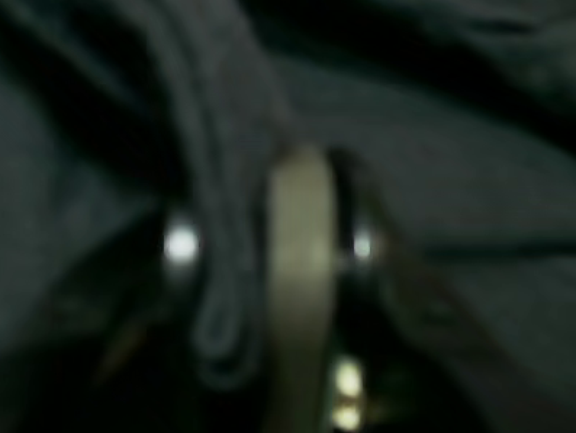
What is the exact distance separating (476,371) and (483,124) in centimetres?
14.6

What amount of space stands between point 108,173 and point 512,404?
11.2 cm

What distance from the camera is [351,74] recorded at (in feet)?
0.670

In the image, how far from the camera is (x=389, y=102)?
20.6cm

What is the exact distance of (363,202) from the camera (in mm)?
101

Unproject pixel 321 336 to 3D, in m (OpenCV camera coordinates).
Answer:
(0.004, 0.015, 0.095)

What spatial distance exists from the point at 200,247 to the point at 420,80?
0.126 metres

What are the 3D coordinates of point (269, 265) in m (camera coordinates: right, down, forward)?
(-0.002, 0.006, 0.096)

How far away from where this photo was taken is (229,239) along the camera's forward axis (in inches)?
3.81

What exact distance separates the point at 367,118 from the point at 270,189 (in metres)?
0.106

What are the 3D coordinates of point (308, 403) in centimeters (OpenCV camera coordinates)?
(0.2, 2.4, 9.9)

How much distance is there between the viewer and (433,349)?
79 mm

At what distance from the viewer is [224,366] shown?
0.096m

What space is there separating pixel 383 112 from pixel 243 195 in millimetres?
112

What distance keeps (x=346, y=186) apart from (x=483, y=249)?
117 mm

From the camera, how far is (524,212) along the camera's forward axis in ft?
0.695

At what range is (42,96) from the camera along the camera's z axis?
0.528 feet

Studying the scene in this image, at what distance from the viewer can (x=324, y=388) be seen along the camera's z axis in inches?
3.87
